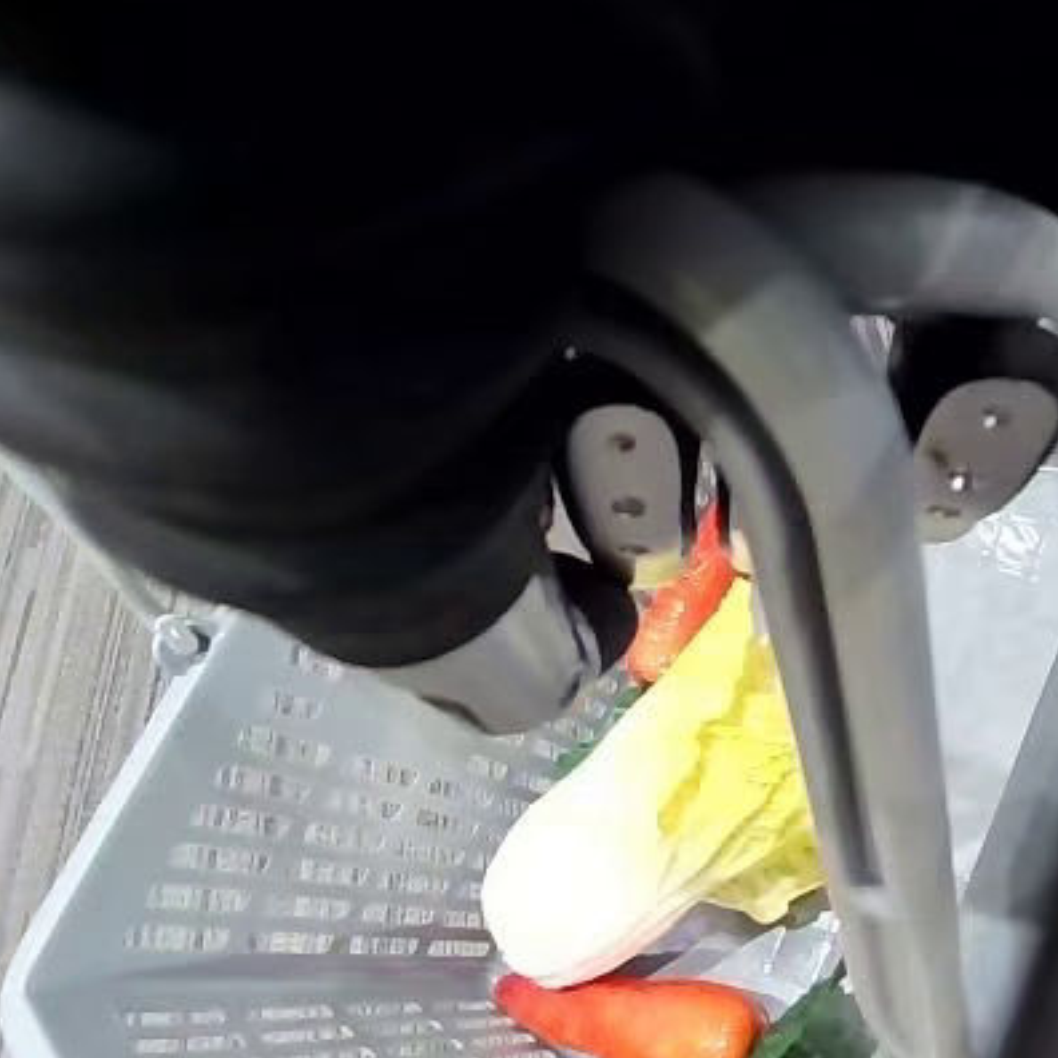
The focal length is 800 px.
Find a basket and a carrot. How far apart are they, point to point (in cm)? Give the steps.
Basket: at (249, 1021), depth ~ 27.8 cm
Carrot: at (685, 1035), depth ~ 32.3 cm
Offset in the image plane ~ 15.6 cm
Depth offset = 32.3 - 27.8 = 4.5 cm
Straight-line distance = sqrt(offset in the image plane**2 + depth offset**2) = sqrt(15.6**2 + 4.5**2) = 16.2 cm
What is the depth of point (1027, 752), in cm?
15.6
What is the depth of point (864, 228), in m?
0.07
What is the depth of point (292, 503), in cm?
6.4
